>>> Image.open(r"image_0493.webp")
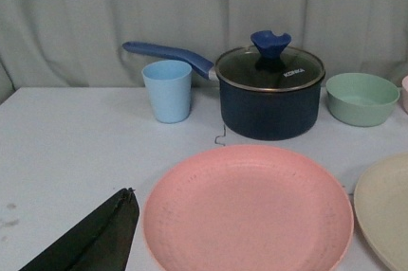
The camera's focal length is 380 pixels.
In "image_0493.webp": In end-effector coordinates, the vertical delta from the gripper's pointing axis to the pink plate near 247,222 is 10.1 in down.
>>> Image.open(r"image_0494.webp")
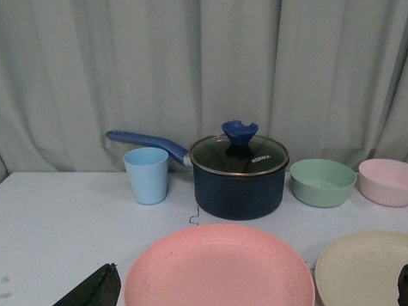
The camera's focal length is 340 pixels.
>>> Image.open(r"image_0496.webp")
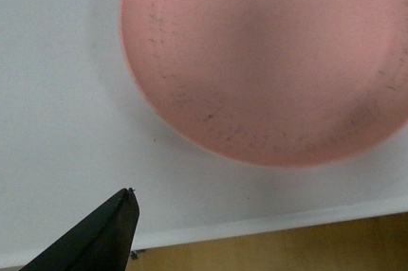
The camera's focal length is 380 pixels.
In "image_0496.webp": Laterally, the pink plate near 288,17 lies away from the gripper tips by 0.8 in to the right.
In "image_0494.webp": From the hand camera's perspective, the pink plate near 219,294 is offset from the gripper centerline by 10.1 in down.
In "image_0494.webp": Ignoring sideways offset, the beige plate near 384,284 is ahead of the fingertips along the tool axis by 9.6 in.
